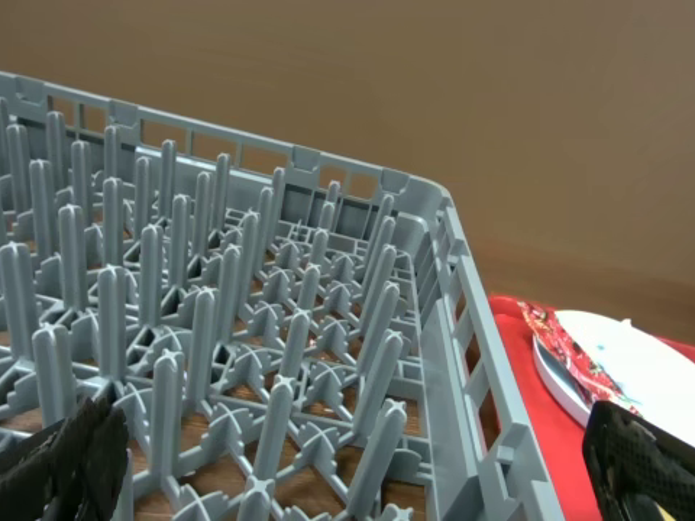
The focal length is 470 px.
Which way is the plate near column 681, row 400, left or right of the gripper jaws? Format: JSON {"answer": "right"}
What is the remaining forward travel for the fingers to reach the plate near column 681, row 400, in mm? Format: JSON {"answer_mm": 250}
